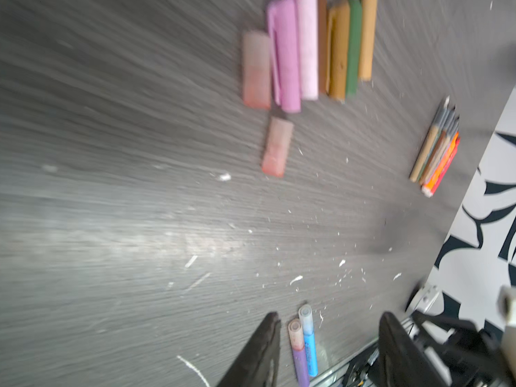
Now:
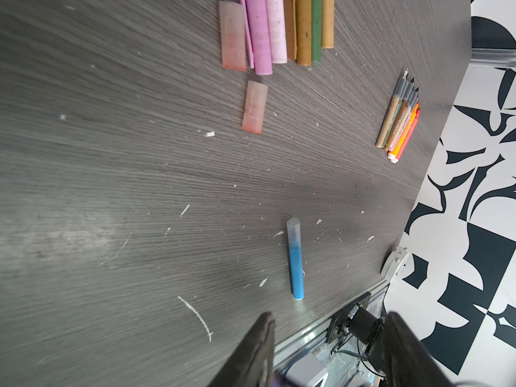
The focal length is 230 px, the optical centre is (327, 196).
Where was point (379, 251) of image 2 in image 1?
[406, 288]
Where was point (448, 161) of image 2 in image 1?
[487, 192]
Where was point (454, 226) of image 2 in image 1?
[492, 266]
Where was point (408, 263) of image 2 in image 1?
[437, 302]
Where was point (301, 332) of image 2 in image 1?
[315, 381]
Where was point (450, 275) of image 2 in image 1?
[487, 322]
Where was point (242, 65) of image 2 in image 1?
[265, 101]
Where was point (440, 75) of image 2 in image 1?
[483, 102]
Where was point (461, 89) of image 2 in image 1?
[504, 114]
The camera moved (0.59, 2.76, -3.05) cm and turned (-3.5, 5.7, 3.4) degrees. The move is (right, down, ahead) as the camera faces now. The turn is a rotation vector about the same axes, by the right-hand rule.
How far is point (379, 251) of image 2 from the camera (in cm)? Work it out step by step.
Same point in image 1: (406, 288)
Lens distortion: small, but non-square pixels can throw off triangulation
Depth ≈ 62.3 cm
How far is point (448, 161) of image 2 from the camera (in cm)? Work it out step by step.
Same point in image 1: (487, 192)
Lens distortion: small
Without the rotation = (487, 192) rotated by (3.5, -5.7, -3.4) degrees = (455, 170)
Parallax in y = 170 − 161 = 9 px, too small to triangulate
Depth ≈ 77.7 cm
